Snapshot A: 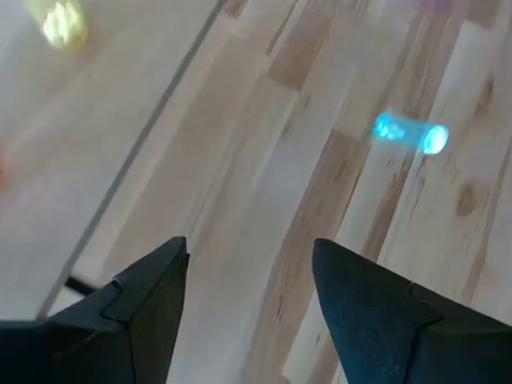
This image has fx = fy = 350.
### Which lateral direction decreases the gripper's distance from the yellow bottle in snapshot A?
Left

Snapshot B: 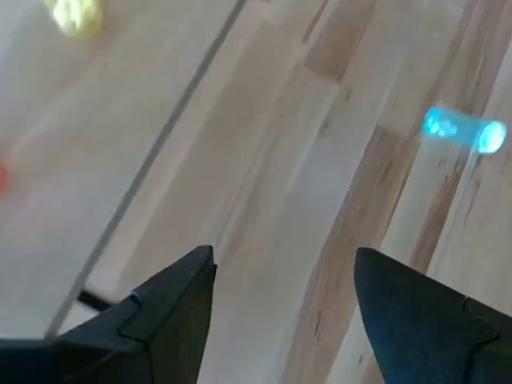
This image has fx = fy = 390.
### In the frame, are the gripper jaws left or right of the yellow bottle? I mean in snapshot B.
Right

